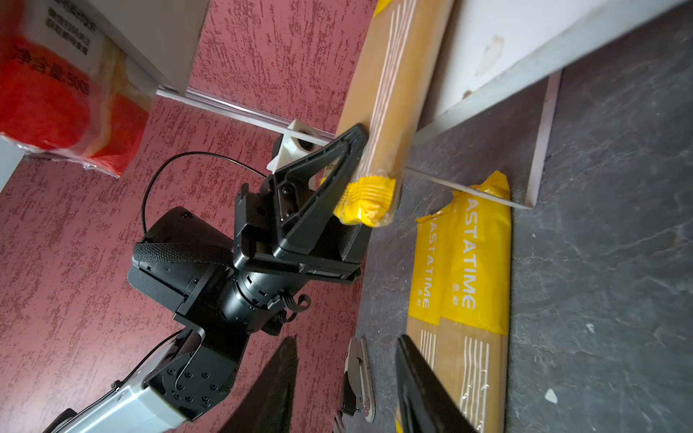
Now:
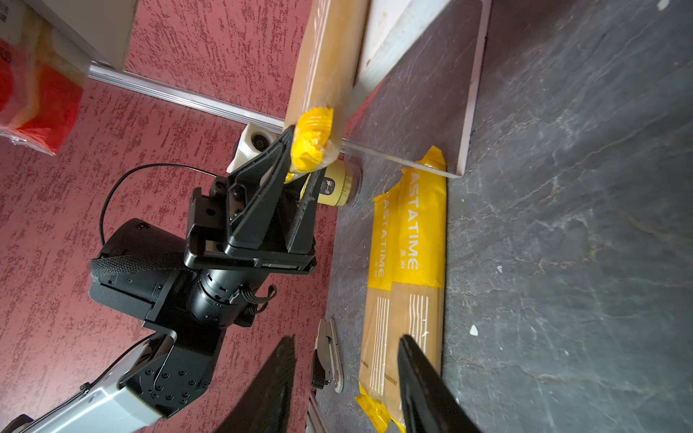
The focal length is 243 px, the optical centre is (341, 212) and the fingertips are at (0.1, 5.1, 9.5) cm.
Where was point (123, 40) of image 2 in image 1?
[188, 63]
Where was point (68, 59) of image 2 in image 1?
[138, 85]
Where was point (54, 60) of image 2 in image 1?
[126, 88]
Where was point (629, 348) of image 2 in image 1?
out of view
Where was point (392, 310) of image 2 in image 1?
[440, 348]
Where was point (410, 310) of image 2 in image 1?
[464, 354]
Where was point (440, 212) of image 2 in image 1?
[504, 246]
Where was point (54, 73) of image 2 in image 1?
[125, 101]
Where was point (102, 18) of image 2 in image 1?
[171, 44]
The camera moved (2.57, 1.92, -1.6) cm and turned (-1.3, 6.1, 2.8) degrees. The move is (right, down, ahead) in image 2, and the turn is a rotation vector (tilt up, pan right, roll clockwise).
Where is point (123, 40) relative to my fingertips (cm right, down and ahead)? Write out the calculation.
Same point in image 1: (188, 63)
Lens distortion: small, but non-square pixels can throw off triangulation
Depth ≈ 18.4 cm
Right of the camera ≈ -16.6 cm
Down from the camera ≈ -12.2 cm
Offset = (right, down, depth) - fingertips = (-16.6, -12.2, 18.4) - (0.1, 5.1, 9.5) = (-16.7, -17.3, 8.9) cm
Between the fingers? no
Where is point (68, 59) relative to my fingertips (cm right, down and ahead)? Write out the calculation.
Same point in image 1: (138, 85)
Lens distortion: small, but non-square pixels can throw off triangulation
Depth ≈ 15.4 cm
Right of the camera ≈ -17.4 cm
Down from the camera ≈ -9.0 cm
Offset = (right, down, depth) - fingertips = (-17.4, -9.0, 15.4) - (0.1, 5.1, 9.5) = (-17.5, -14.1, 5.9) cm
Between the fingers? no
